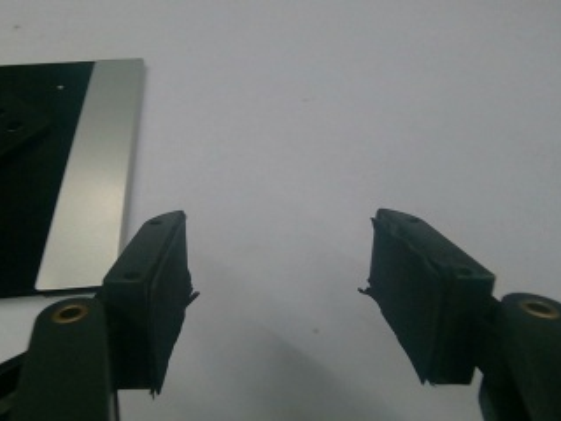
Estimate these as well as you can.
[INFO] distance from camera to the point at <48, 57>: 9 inches
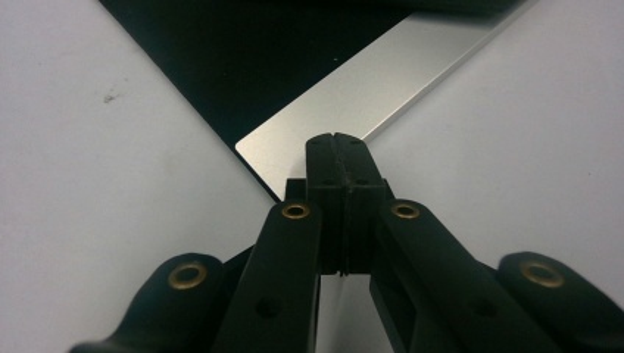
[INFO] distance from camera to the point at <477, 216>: 4 inches
